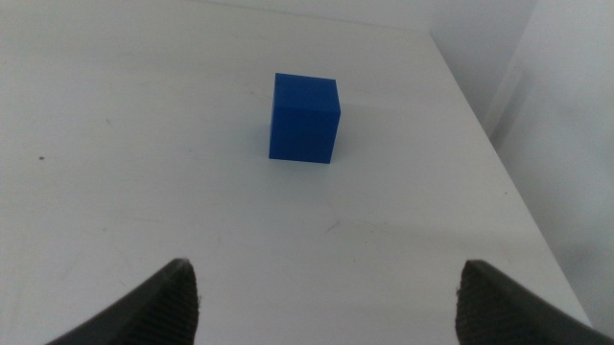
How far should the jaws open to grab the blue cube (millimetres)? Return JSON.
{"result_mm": 52}
